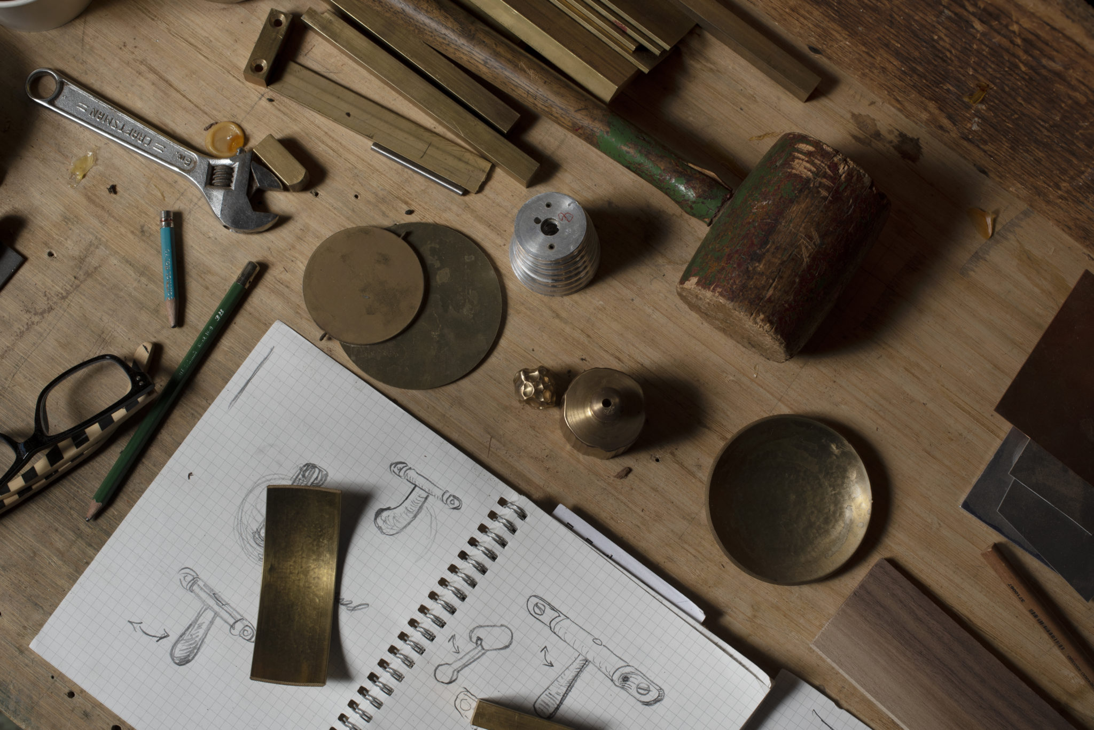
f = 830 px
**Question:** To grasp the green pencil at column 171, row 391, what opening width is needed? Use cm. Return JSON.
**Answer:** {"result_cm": 0.9}

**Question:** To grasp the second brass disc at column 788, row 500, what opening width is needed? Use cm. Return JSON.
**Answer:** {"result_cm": 9.1}

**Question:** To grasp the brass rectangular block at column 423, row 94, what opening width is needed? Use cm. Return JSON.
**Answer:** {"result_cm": 1.4}

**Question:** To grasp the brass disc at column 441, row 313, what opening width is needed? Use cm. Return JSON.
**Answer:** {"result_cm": 8.8}

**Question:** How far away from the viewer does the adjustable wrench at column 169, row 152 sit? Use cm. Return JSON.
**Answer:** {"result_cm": 46.2}

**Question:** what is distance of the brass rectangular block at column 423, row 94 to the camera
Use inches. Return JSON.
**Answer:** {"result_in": 18.1}

